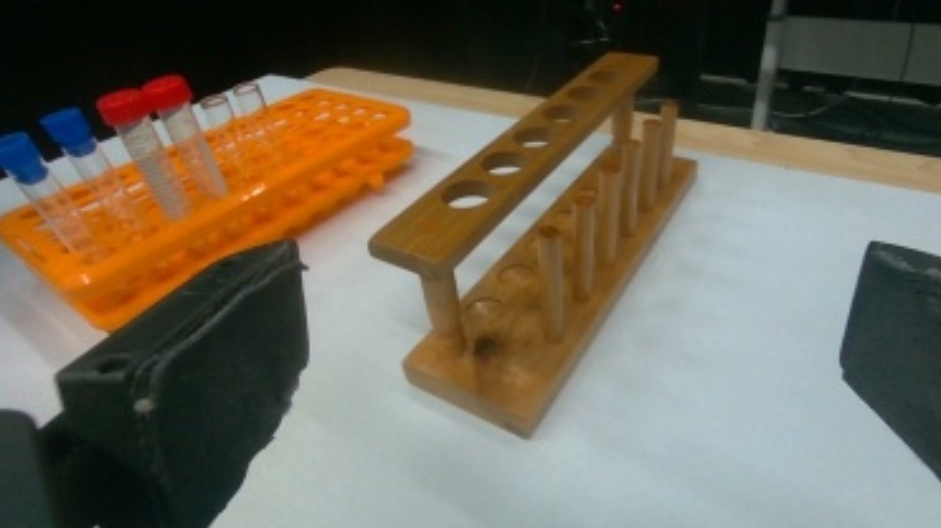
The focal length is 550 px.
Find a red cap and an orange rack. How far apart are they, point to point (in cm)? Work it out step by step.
Red cap: at (123, 105), depth ≈ 26.9 cm
Orange rack: at (333, 151), depth ≈ 37.4 cm
Gap across the image ≈ 7.0 cm
Depth gap = 37.4 - 26.9 = 10.5 cm
Total distance = sqrt(gap across the image^2 + depth gap^2) = sqrt(7.0^2 + 10.5^2) = 12.6 cm
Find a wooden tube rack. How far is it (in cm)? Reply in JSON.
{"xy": [495, 354], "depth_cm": 25.2}
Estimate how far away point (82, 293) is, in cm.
27.3
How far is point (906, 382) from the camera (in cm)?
7.6
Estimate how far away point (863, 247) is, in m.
0.31
